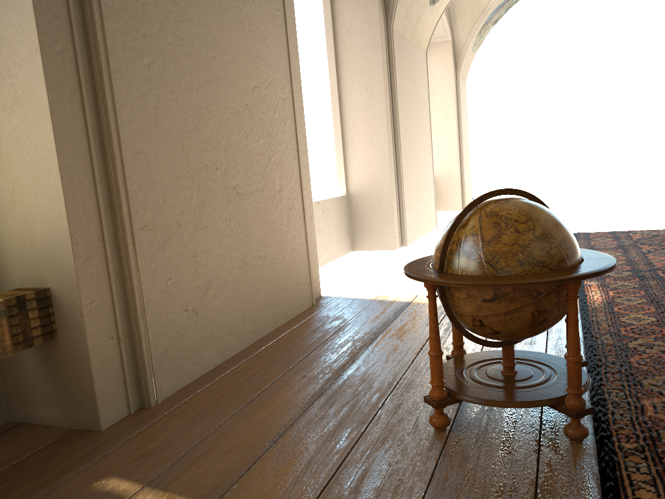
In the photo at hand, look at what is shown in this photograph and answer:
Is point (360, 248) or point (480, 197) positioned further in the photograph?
point (360, 248)

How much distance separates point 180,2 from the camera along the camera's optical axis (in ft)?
15.8

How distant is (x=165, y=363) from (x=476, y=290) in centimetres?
255

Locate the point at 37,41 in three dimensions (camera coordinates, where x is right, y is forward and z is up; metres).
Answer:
(-1.85, 3.61, 1.37)

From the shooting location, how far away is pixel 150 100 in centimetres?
444

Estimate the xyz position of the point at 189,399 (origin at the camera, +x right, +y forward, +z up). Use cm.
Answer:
(-111, 446, -107)

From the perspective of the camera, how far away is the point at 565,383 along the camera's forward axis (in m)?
3.53

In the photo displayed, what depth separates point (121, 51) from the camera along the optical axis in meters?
4.16

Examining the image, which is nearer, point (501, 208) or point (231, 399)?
point (501, 208)

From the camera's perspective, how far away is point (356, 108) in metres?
11.0

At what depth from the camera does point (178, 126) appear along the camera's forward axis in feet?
15.6

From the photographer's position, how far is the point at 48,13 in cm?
368

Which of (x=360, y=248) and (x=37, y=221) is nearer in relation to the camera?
(x=37, y=221)

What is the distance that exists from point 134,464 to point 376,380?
1.87m

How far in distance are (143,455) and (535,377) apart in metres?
2.52

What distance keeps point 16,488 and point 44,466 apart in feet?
0.80

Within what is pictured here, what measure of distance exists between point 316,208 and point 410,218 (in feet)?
9.00

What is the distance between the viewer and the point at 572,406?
3.23 metres

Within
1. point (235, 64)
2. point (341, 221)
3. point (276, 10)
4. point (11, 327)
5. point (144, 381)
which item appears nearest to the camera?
point (11, 327)

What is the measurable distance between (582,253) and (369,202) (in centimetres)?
769

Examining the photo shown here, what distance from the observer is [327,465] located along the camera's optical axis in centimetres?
327

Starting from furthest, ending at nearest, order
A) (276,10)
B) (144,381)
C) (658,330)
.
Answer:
1. (276,10)
2. (658,330)
3. (144,381)

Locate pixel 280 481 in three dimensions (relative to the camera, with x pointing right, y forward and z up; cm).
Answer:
(-29, 315, -120)
